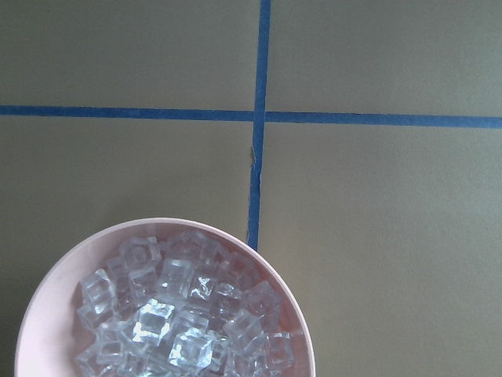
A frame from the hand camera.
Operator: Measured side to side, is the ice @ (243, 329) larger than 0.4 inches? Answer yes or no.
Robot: yes
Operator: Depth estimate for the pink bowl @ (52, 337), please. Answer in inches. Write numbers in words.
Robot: eleven inches
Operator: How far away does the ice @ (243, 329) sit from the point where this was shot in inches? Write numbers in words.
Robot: eleven inches
